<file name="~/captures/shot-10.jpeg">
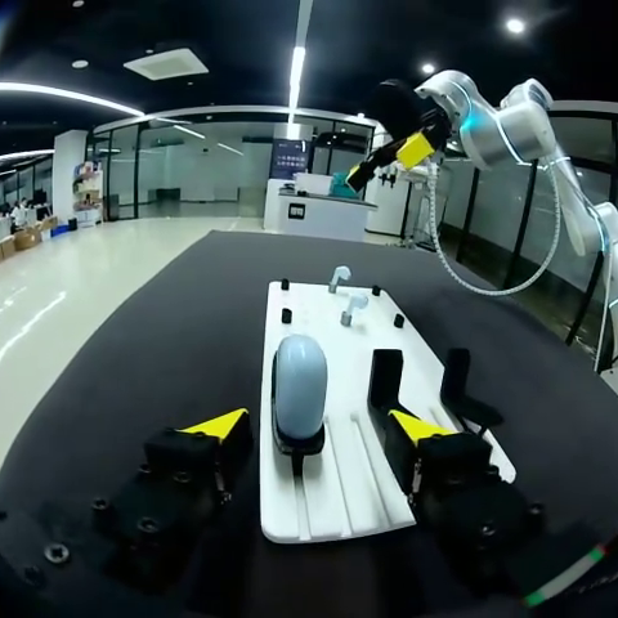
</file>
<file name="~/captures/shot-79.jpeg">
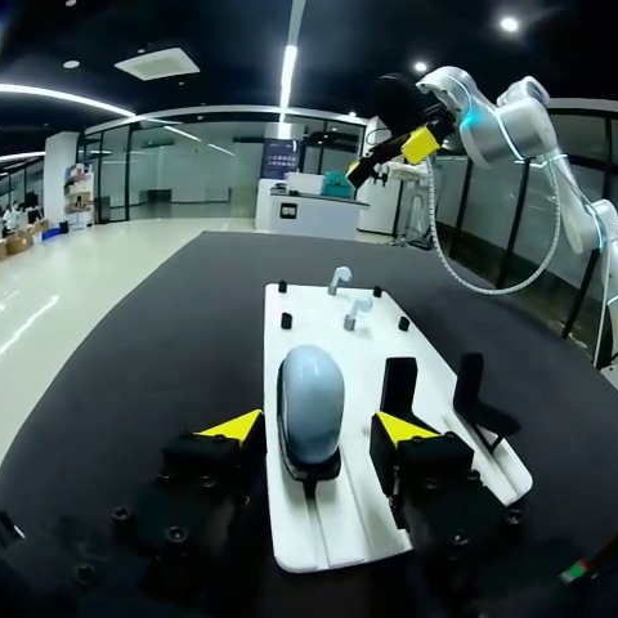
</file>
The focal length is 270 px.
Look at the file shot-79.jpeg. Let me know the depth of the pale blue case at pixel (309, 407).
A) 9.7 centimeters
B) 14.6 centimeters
A) 9.7 centimeters

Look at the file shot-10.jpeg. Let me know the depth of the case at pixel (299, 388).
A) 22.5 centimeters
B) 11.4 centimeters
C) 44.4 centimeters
B) 11.4 centimeters

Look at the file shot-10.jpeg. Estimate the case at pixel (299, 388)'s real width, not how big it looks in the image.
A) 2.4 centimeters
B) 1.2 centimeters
A) 2.4 centimeters

